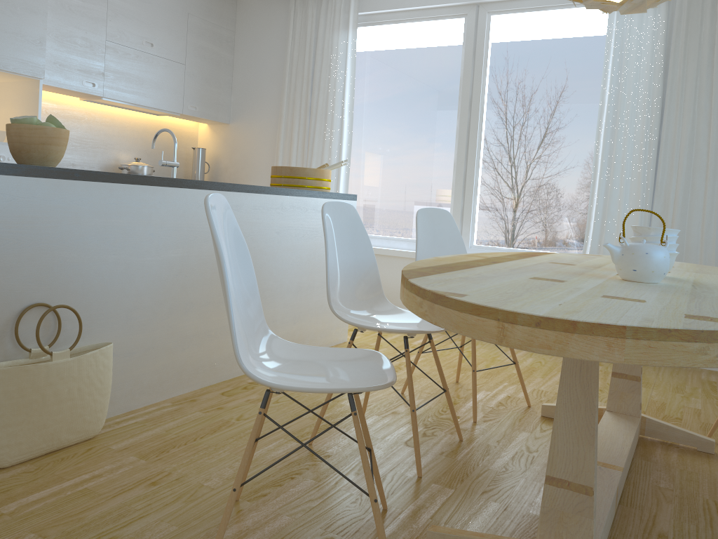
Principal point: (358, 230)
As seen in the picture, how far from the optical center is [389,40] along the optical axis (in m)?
5.10

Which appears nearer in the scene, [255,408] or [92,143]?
[255,408]

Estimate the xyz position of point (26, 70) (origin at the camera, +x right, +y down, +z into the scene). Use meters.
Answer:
(-2.07, -0.99, 3.86)

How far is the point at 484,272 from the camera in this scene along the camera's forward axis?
1.76 metres

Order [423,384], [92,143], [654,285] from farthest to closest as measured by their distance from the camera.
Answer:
1. [92,143]
2. [423,384]
3. [654,285]

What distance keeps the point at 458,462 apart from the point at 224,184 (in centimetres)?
158

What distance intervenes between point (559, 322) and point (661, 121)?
3.47 meters

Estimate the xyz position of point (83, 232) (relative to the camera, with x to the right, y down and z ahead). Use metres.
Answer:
(-1.00, 0.01, 2.25)

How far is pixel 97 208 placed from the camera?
7.51ft

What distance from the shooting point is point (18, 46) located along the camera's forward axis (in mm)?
3809

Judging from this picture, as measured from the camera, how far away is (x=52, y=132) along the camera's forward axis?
2181 mm

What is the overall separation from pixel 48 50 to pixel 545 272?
3769 millimetres

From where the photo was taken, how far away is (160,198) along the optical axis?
2.55 meters

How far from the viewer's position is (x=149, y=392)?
2.59 meters

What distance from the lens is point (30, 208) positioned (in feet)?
6.77

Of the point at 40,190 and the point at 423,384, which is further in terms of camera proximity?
the point at 423,384

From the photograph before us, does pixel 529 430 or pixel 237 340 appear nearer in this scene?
pixel 237 340

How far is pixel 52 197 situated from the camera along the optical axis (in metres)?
2.13

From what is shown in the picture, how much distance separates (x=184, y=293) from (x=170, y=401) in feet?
1.52

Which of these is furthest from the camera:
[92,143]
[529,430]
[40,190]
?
[92,143]

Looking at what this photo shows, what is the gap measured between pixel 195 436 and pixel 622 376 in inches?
68.2

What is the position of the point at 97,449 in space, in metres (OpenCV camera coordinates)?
(-0.89, 0.75, 2.12)

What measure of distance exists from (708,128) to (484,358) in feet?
6.56
